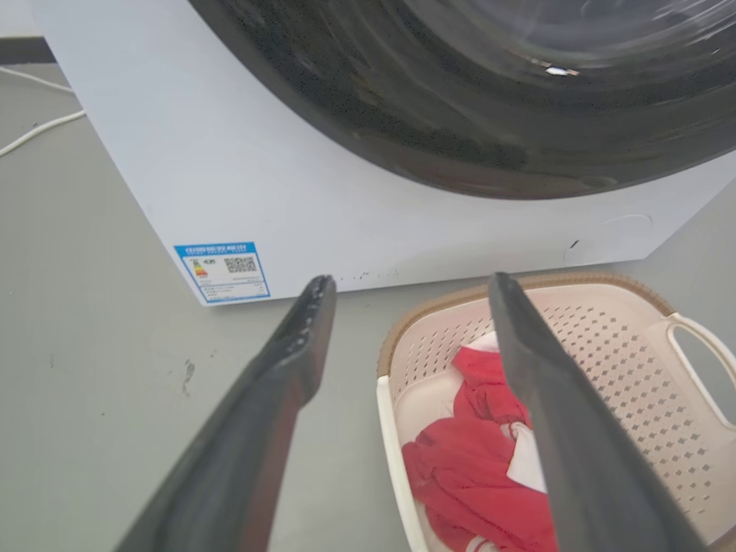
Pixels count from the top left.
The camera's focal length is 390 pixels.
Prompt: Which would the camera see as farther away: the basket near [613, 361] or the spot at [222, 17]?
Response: the basket near [613, 361]

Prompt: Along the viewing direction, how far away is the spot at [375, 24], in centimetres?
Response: 19.5 cm

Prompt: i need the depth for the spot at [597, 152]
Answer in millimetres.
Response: 258 mm

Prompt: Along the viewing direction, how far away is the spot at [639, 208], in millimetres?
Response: 416 mm

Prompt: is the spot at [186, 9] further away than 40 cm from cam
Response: no

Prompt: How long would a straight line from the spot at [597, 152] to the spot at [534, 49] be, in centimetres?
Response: 8.7 cm

